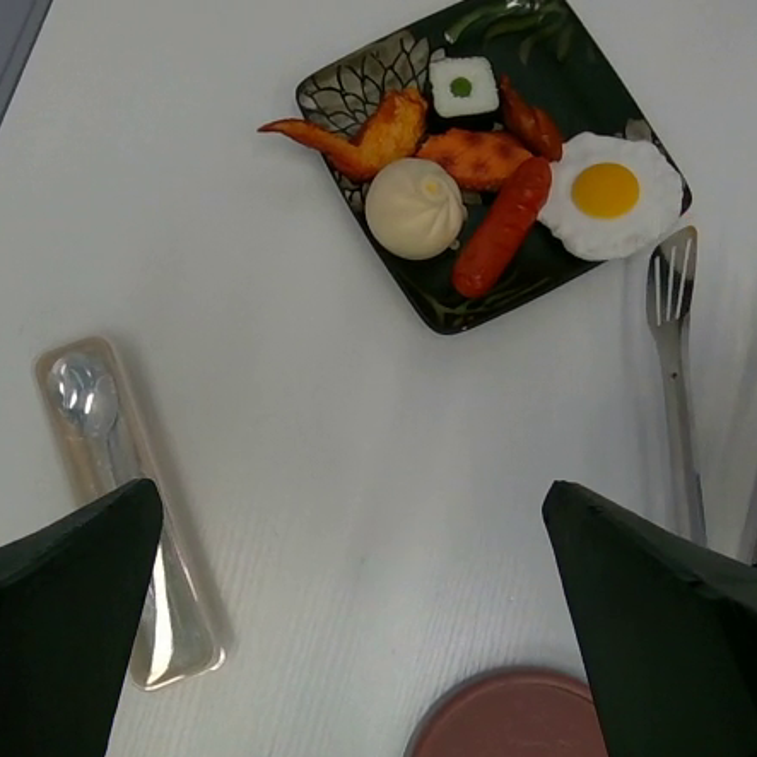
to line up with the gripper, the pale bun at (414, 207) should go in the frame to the left.
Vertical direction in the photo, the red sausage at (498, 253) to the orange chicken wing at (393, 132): up.
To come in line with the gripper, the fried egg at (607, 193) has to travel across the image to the left.
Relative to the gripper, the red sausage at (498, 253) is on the right.
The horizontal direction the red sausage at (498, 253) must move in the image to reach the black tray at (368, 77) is left.
